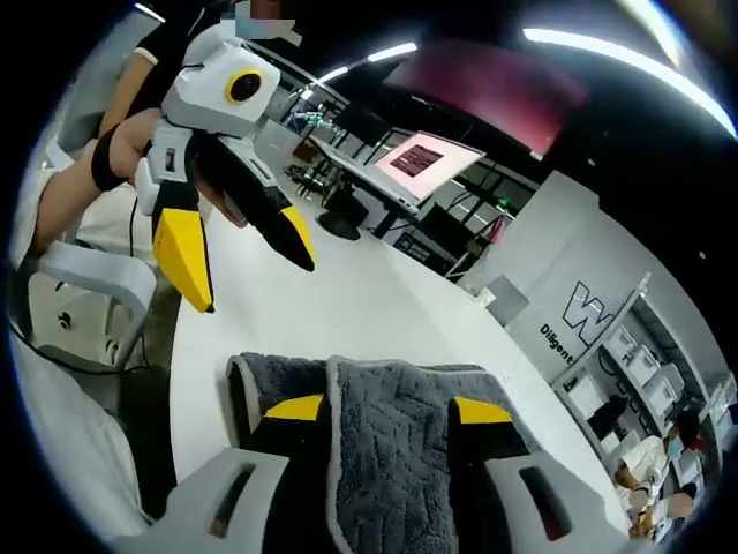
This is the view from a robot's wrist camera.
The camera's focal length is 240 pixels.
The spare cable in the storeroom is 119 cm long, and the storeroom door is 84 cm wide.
<question>From where the camera sits, does the surface at column 296, row 106 lie nearer than the surface at column 354, row 172?</question>
<answer>No.</answer>
<question>Is it the towel near column 386, row 434 or the lit screen near column 421, row 156 that's farther from the camera? Answer in a sentence.</question>
<answer>The lit screen is the more distant one.</answer>
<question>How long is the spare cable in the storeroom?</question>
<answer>119 cm</answer>
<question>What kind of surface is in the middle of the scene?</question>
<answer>A white tabletop.</answer>
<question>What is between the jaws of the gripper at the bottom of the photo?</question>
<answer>A grey cloth with a light edge.</answer>
<question>If I'm looking through this camera, how far away is the spot near column 346, row 307 in millimeters? Tell me briefly.</question>
<answer>277 mm or so.</answer>
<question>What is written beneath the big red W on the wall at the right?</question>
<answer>The W is dark, not red; "Diligent" is written there.</answer>
